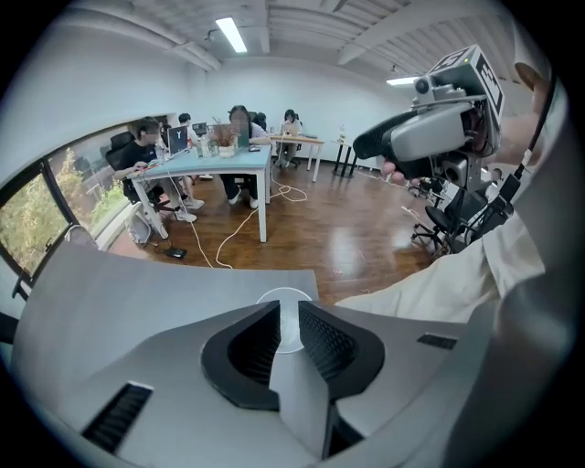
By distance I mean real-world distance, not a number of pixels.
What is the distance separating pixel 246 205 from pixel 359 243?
4.822 ft

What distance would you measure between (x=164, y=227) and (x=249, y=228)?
3.433 ft

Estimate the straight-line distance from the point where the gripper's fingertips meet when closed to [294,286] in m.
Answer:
0.15

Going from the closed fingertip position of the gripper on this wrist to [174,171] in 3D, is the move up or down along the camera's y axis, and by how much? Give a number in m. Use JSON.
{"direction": "up", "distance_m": 0.468}

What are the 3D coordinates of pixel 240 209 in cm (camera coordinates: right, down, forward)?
(-61.5, -27.4, 166.3)

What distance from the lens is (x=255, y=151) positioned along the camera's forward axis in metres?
1.04

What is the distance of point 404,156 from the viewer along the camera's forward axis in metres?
0.08

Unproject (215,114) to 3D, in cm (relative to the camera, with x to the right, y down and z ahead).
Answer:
(-188.1, -295.7, 259.6)

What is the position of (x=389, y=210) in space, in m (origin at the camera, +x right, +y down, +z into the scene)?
(1.807, -0.378, 2.160)

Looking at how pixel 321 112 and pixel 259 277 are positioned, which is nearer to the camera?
pixel 259 277

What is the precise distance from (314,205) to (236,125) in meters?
1.41

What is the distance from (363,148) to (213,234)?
147.9cm

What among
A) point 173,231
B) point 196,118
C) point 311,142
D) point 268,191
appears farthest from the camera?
point 196,118

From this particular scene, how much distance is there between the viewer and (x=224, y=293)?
22.9cm

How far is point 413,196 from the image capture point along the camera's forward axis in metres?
3.06

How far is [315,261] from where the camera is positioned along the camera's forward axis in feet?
3.98

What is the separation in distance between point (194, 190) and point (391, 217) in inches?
129.68

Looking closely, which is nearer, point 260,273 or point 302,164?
point 260,273

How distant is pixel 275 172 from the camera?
9.082 feet

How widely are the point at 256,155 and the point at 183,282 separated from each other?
973 millimetres

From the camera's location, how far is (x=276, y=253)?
4.056ft

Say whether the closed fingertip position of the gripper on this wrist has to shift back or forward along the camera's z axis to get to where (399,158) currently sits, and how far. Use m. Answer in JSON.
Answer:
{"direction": "back", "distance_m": 0.030}

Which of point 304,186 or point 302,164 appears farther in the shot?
point 302,164

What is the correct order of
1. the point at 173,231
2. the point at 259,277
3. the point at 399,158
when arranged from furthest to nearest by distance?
the point at 173,231, the point at 259,277, the point at 399,158

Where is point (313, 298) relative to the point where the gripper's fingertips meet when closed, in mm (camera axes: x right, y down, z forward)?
(37, 71, 129)

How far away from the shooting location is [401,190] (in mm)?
3210

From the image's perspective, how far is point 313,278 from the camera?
26.8 centimetres
